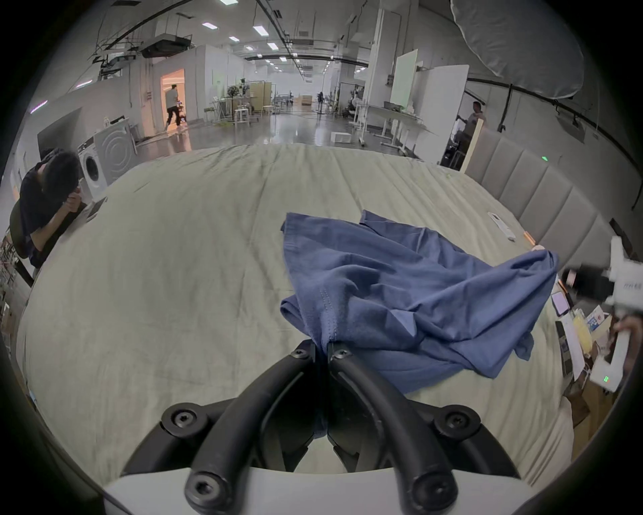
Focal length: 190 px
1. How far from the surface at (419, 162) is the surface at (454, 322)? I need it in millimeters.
894 mm
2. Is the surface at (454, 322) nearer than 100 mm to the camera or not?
no
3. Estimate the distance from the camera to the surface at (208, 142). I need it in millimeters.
2705 mm
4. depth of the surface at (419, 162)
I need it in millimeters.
813 mm
